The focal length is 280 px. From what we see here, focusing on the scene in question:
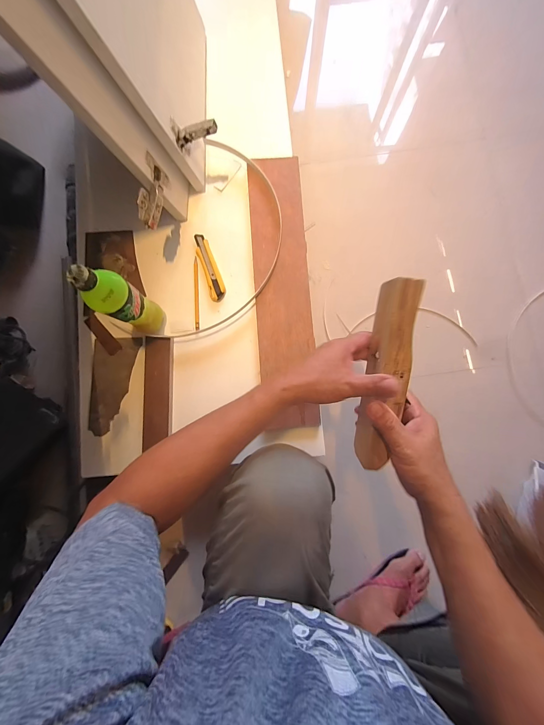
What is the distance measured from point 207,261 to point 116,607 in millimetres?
541

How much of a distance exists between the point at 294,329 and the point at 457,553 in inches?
15.91

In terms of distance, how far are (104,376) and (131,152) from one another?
15.77 inches

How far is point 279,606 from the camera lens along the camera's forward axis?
279mm

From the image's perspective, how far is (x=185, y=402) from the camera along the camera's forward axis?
0.557 m

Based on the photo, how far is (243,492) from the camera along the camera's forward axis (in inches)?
12.64

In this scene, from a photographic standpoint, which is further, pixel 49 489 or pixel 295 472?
pixel 49 489

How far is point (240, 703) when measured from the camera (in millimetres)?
178

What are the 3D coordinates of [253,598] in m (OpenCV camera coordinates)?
(-0.019, 0.243, 0.287)

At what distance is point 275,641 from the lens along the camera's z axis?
0.238 meters

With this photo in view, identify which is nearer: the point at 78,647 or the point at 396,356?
the point at 78,647

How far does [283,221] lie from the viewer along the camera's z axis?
21.98 inches

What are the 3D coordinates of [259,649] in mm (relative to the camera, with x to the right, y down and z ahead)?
(-10, 228, 221)

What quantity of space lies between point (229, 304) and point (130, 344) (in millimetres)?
221

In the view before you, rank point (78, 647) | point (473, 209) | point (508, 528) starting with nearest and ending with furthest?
1. point (78, 647)
2. point (508, 528)
3. point (473, 209)

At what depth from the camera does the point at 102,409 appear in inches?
22.07

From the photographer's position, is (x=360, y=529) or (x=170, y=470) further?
(x=360, y=529)

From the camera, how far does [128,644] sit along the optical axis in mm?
180

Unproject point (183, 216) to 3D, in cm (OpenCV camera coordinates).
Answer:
(-18.7, -31.0, 59.0)

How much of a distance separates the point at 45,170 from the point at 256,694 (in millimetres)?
1103

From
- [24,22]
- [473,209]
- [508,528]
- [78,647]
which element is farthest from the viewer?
[473,209]

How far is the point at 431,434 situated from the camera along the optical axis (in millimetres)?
328

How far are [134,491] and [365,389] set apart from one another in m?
0.268
